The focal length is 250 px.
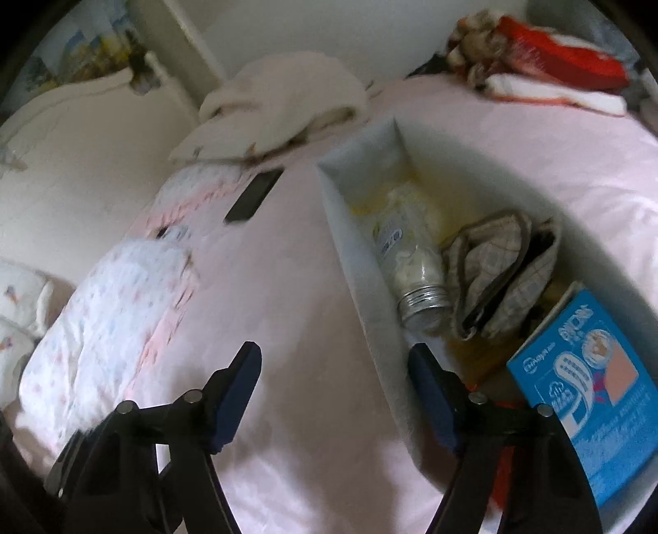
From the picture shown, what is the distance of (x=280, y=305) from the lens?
0.293 meters

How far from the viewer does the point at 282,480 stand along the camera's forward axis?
16.9 centimetres

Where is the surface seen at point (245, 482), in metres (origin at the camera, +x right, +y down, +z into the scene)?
(-0.085, 0.200, 0.176)

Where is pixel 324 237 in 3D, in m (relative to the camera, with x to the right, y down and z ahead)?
(-0.011, -0.054, 0.331)

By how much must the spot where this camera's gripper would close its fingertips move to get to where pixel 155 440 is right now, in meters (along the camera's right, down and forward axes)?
(-0.059, 0.017, -0.075)

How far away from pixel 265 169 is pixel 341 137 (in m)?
0.207

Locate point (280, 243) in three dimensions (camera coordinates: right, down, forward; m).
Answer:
(-0.077, -0.051, 0.364)

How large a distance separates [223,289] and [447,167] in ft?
1.120

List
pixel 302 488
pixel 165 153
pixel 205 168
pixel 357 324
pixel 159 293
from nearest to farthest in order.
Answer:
pixel 302 488, pixel 357 324, pixel 159 293, pixel 205 168, pixel 165 153

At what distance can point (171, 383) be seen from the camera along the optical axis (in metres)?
0.294

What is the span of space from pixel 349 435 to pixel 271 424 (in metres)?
0.079

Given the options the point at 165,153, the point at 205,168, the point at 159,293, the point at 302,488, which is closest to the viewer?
the point at 302,488

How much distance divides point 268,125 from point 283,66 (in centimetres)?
22.9

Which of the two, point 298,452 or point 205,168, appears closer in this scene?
point 298,452

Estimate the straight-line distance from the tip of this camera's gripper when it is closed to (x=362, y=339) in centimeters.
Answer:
10.3

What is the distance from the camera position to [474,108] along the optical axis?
40.2 cm

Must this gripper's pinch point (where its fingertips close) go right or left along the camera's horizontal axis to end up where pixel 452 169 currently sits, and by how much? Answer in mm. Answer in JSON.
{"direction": "right", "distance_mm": 110}

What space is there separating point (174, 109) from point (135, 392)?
1.121 metres

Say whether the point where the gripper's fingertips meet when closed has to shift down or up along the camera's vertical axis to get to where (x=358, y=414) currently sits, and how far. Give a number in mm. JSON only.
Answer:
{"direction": "down", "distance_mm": 76}

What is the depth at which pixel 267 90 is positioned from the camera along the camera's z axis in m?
0.541

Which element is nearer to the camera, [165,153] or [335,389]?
[335,389]

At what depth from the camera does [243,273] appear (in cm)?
36.1

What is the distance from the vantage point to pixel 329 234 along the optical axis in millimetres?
329

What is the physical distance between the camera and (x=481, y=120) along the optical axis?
0.361m

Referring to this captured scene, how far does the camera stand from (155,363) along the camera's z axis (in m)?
0.335
